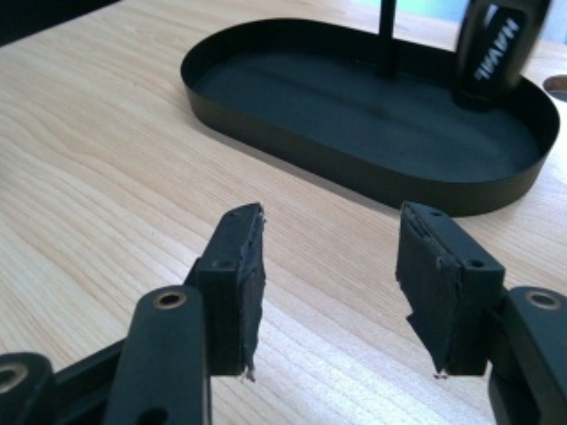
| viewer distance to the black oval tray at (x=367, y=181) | 0.239 meters |
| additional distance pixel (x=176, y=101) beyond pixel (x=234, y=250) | 0.265 meters |
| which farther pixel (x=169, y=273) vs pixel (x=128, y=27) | pixel (x=128, y=27) |
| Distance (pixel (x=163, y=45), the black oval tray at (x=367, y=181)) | 0.313 meters |
